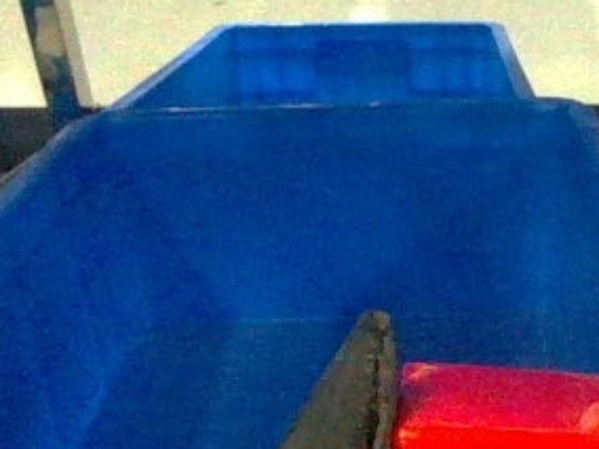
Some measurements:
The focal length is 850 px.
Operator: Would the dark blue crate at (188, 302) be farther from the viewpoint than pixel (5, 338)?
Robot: yes
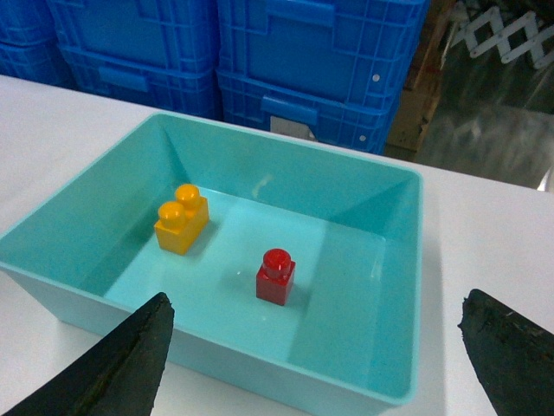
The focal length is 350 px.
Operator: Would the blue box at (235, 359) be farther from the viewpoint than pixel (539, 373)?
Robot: yes
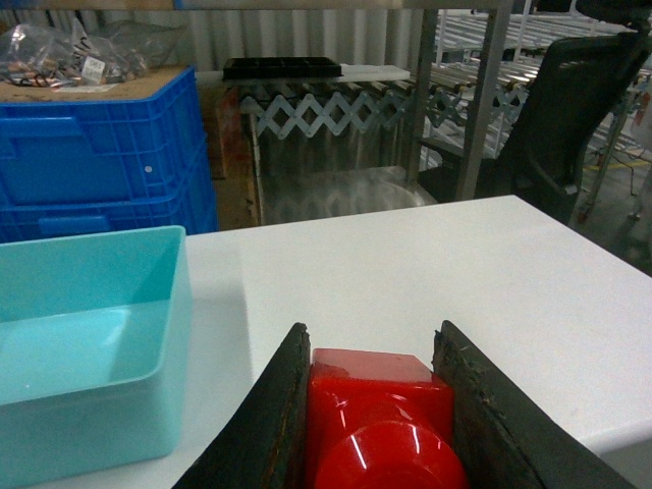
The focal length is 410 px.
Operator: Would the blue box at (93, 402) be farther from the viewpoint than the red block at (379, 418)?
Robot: yes
